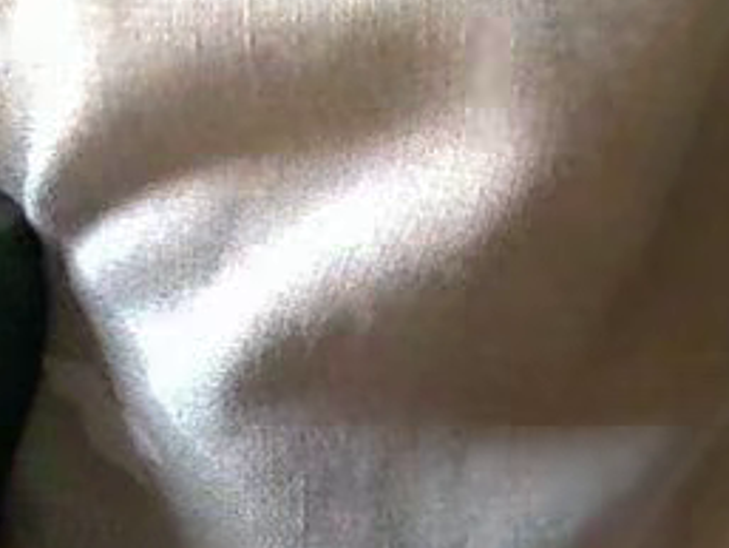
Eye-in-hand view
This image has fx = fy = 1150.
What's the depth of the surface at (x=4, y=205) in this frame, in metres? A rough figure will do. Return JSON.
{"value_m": 0.09}

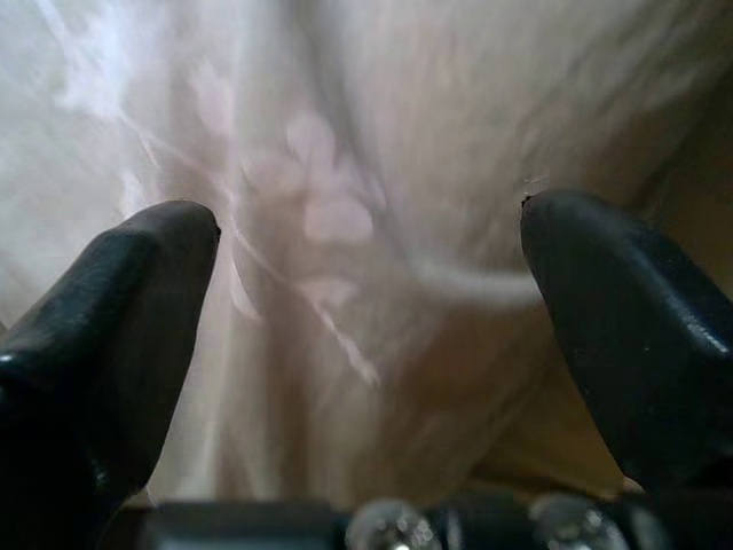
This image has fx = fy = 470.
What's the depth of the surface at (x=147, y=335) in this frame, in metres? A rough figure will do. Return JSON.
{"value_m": 0.07}

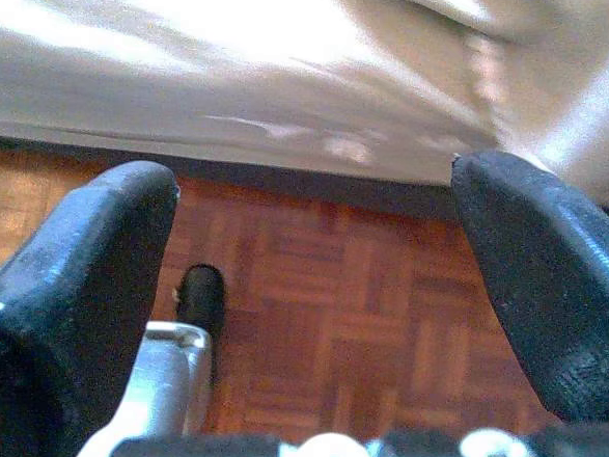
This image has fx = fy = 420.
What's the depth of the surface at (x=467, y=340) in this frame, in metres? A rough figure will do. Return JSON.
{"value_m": 0.70}

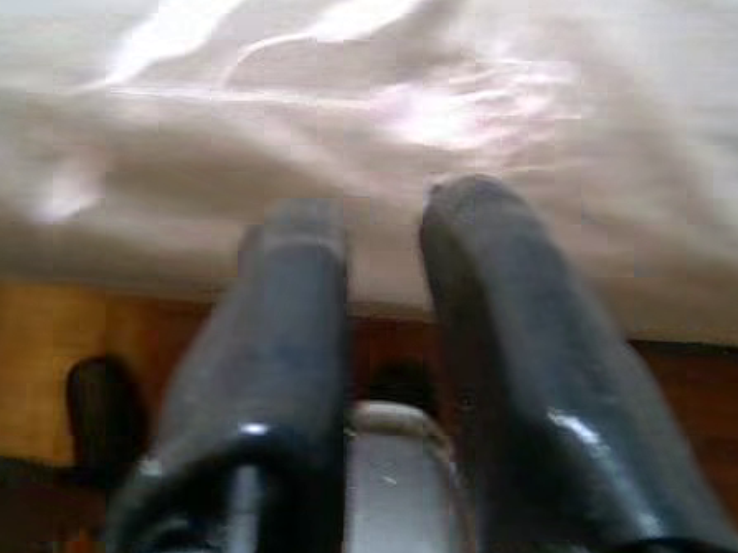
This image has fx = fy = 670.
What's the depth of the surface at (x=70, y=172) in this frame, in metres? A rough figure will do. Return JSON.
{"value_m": 0.26}

